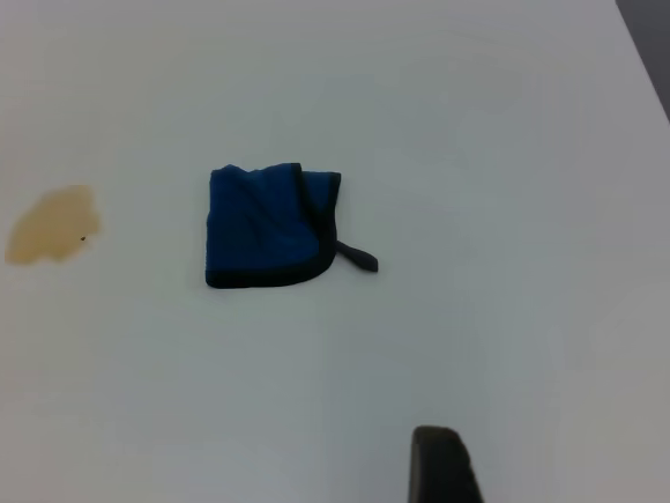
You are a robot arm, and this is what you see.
Quick one: is the stain seen at <54, 228> under 3cm wide?

nope

How far is the stain seen at <54, 228> from where the picture was taken, in centimetres?

59.8

